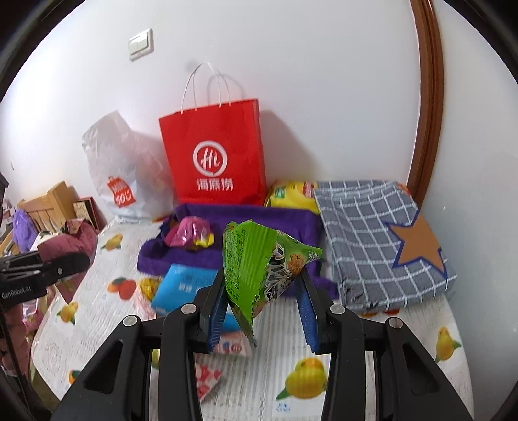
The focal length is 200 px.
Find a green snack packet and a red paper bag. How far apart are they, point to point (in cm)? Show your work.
Green snack packet: at (263, 259), depth ~ 8.0 cm
Red paper bag: at (213, 145), depth ~ 40.1 cm
Offset across the image ~ 20.6 cm
Depth offset = 40.1 - 8.0 = 32.1 cm
Distance = sqrt(offset across the image**2 + depth offset**2) = sqrt(20.6**2 + 32.1**2) = 38.1 cm
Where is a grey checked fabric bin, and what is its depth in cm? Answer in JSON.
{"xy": [355, 209], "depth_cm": 43.4}
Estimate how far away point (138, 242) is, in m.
0.436
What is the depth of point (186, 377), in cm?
4.3
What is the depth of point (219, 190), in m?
0.468
